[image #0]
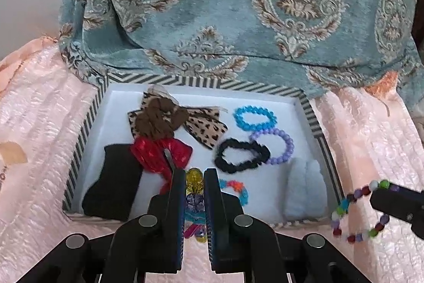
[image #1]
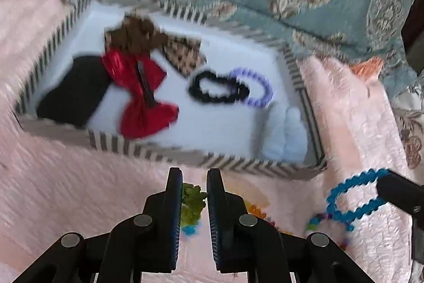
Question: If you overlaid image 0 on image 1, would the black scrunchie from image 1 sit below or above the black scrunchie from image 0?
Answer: above

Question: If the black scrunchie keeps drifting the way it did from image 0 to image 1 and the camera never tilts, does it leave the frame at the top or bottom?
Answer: top

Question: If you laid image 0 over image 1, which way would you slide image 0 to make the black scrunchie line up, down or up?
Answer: up

